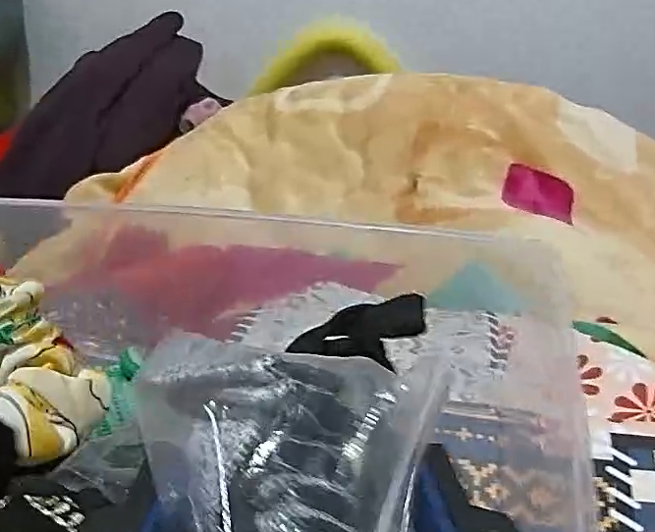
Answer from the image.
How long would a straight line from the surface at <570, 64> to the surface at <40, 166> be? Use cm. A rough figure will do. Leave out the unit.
121
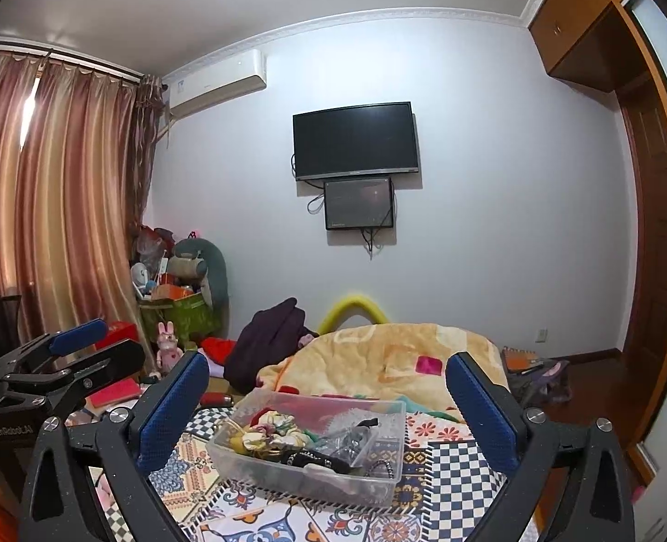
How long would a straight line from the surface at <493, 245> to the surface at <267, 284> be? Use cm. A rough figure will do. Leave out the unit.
146
